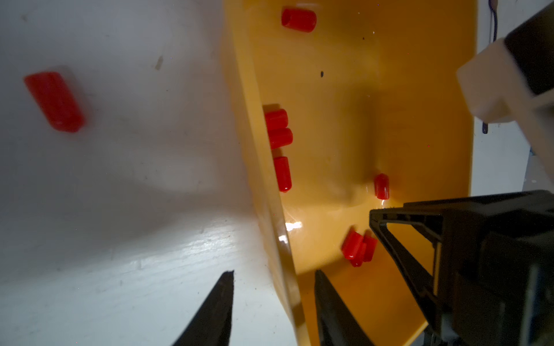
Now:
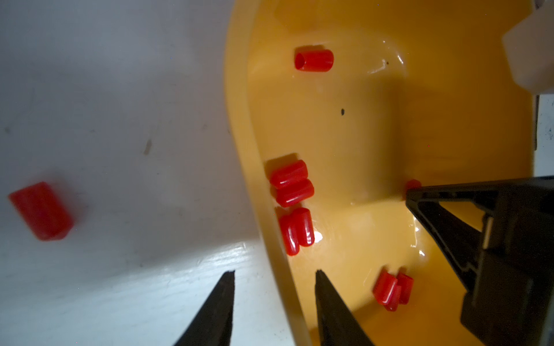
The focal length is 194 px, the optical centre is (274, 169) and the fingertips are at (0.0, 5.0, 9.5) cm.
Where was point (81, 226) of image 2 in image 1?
[91, 127]
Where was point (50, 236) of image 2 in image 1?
[63, 125]
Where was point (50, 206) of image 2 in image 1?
[64, 97]
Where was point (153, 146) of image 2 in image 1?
[164, 63]
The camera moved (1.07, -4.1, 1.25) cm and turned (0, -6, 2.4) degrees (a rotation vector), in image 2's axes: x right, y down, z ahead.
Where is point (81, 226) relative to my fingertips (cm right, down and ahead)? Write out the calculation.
Match in image 1: (91, 127)
Lens distortion: small
Corrected for the turn = (91, 127) rotated by (0, 6, -2.4) degrees = (125, 137)
Disparity in y = 137 - 226 = -89 px
Pixels from centre = 137 - 169 = -32 px
Depth = (focal length * move down - pixels from centre * move ahead) / disparity = (194 * (-4.1) - (-32) * 1.25) / (-89) = (-795.4 - (-40)) / (-89) = -755.4 / (-89) = 8.5 cm
Right of the camera ~ -8.4 cm
Down from the camera ~ 2.3 cm
Offset = (right, down, depth) - fingertips = (-8.4, 2.3, 8.5) - (0.0, 5.0, 9.5) = (-8.4, -2.7, -1.0) cm
Would the fingertips close on that exact spot? no
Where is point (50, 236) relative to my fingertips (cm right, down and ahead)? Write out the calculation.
Match in image 1: (63, 125)
Lens distortion: small
Corrected for the turn = (63, 125) rotated by (0, 6, -2.4) degrees = (102, 137)
Disparity in y = 137 - 236 = -99 px
Pixels from centre = 137 - 169 = -32 px
Depth = (focal length * move down - pixels from centre * move ahead) / disparity = (194 * (-4.1) - (-32) * 1.25) / (-99) = (-795.4 - (-40)) / (-99) = -755.4 / (-99) = 7.6 cm
Right of the camera = (x - centre x) * depth / focal length = (50 - 274) * 7.6 / 194 = -8.8 cm
Down from the camera = (y - centre y) * depth / focal length = (236 - 169) * 7.6 / 194 = 2.6 cm
Offset = (right, down, depth) - fingertips = (-8.8, 2.6, 7.6) - (0.0, 5.0, 9.5) = (-8.8, -2.4, -1.9) cm
Would the fingertips close on that exact spot? no
